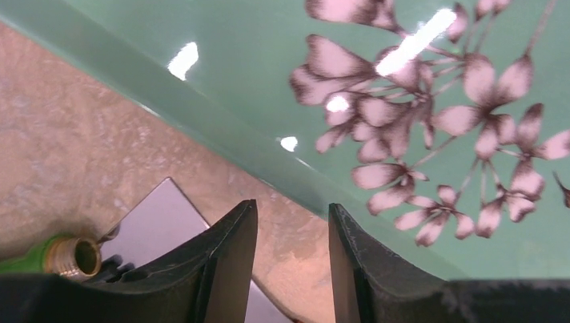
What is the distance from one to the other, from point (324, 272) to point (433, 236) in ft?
0.220

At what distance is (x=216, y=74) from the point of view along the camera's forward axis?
0.139 m

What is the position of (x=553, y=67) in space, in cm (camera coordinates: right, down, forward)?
(12.2, -4.3, 14.5)

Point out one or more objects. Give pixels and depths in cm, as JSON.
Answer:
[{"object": "metal blade", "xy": [157, 216], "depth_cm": 17.3}]

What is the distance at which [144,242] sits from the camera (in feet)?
0.595

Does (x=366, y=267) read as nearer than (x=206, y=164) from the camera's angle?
Yes

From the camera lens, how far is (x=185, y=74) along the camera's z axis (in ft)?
0.455

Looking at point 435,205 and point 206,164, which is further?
point 435,205

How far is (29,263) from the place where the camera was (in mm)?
156

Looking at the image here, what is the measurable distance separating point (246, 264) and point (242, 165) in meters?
0.050

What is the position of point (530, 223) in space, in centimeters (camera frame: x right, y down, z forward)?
(14.7, 3.7, 19.5)

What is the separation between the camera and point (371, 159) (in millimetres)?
164

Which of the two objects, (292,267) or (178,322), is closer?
(178,322)

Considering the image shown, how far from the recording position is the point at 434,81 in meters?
0.145

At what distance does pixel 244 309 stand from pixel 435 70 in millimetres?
122

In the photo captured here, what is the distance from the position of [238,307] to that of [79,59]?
0.351 feet

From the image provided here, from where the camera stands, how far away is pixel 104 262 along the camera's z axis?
18.5 centimetres

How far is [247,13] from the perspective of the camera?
128mm
